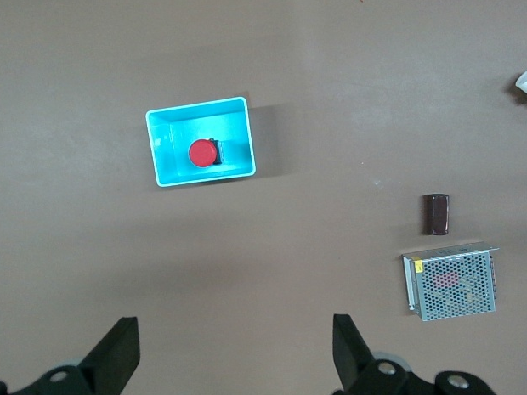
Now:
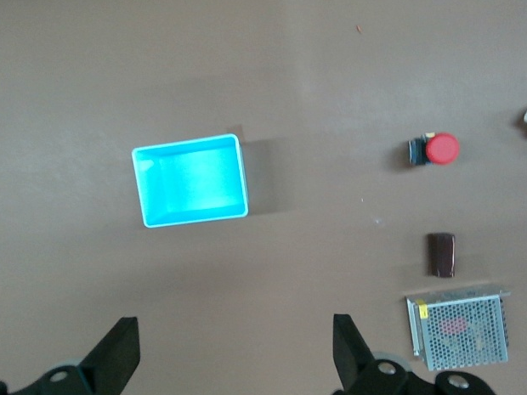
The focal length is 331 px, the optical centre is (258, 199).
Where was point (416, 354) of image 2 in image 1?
[412, 309]
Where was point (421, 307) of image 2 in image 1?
[416, 262]
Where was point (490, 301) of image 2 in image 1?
[480, 256]
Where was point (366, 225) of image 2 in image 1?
[366, 187]
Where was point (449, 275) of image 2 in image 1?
[443, 233]
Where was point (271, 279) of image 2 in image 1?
[276, 238]
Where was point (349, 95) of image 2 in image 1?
[351, 62]
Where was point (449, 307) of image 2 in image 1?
[442, 262]
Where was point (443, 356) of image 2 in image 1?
[436, 307]
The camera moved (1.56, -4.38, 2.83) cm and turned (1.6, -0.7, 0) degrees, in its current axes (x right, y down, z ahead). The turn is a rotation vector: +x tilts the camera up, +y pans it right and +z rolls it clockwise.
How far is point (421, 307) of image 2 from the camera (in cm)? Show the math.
In image 1: (416, 262)
Lens distortion: small
Corrected for the turn = (416, 262) rotated by (-1.6, 0.7, 0) degrees = (422, 272)
Shift in y = 272 - 307 = -35 px
Pixels from centre = 272 - 199 = 73 px
Depth = (focal length × move down - pixels from centre × move ahead) / shift = (331 × (-4.38) - 73 × 2.83) / (-35) = (-1449.78 - 206.59) / (-35) = -1656.37 / (-35) = 47.3 cm
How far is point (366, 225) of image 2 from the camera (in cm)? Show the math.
In image 1: (366, 187)
Lens distortion: small
Corrected for the turn = (366, 187) rotated by (-1.6, 0.7, 0) degrees = (370, 196)
Shift in y = 196 - 225 = -29 px
Pixels from centre = 196 - 199 = -3 px
Depth = (focal length × move down - pixels from centre × move ahead) / shift = (331 × (-4.38) - (-3) × 2.83) / (-29) = (-1449.78 - (-8.49)) / (-29) = -1441.29 / (-29) = 49.7 cm
